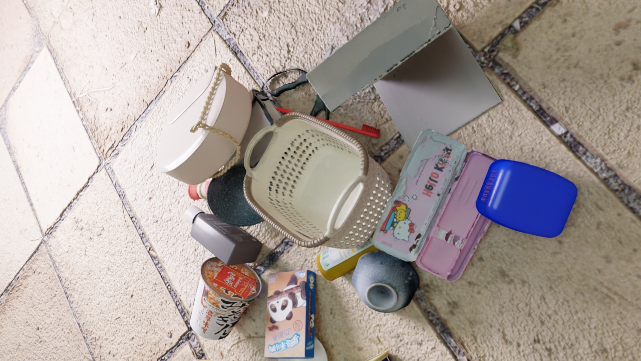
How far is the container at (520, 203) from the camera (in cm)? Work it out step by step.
Opposite edges: (483, 182), (569, 215)
Actual size across the view ~ 12.8 cm
Apparent size = sqrt((569 - 483)**2 + (215 - 182)**2) = 92 px
Focal length ~ 460 px
Distance = focal length * actual size / apparent size = 460 * 12.8 / 92 = 64.0 cm
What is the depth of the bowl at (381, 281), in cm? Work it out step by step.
Opposite edges: (354, 270), (413, 295)
Actual size across the view ~ 10.4 cm
Apparent size = sqrt((413 - 354)**2 + (295 - 270)**2) = 64 px
Distance = focal length * actual size / apparent size = 460 * 10.4 / 64 = 74.8 cm
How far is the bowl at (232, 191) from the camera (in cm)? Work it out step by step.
Opposite edges: (231, 167), (251, 225)
Actual size across the view ~ 12.1 cm
Apparent size = sqrt((251 - 231)**2 + (225 - 167)**2) = 61 px
Distance = focal length * actual size / apparent size = 460 * 12.1 / 61 = 91.2 cm
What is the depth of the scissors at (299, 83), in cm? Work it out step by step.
Opposite edges: (330, 46), (329, 118)
Actual size across the view ~ 13.9 cm
Apparent size = sqrt((330 - 329)**2 + (118 - 46)**2) = 72 px
Distance = focal length * actual size / apparent size = 460 * 13.9 / 72 = 88.8 cm
